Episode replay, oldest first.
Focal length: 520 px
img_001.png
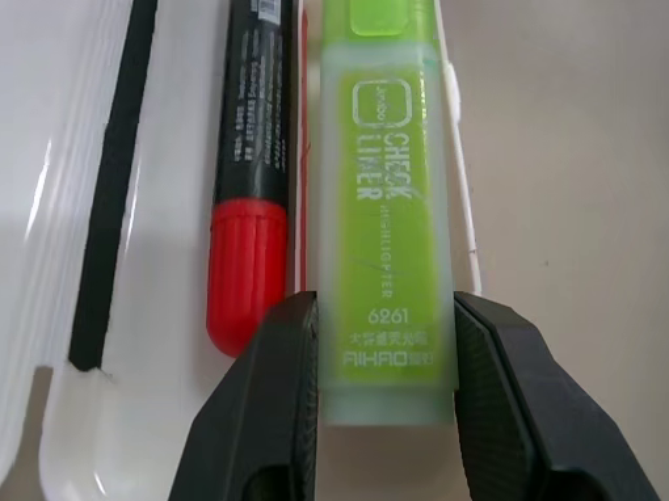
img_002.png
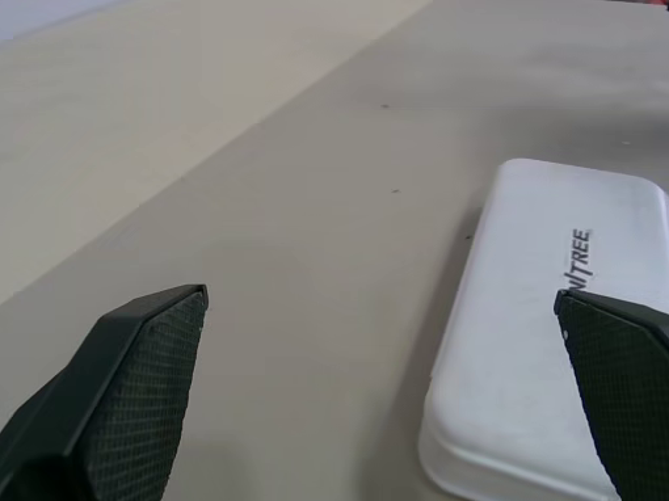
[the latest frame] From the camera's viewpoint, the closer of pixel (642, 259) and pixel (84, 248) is pixel (642, 259).
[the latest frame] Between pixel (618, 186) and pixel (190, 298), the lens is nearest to pixel (190, 298).
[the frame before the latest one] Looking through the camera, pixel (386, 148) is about 0.101 meters away.
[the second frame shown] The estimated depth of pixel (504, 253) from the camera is 0.210 meters.
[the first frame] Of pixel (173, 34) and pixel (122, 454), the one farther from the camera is pixel (173, 34).
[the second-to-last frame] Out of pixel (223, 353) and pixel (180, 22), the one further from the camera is pixel (180, 22).
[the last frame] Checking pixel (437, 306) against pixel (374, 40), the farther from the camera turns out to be pixel (374, 40).
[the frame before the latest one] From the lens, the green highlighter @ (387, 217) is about 0.096 meters away.
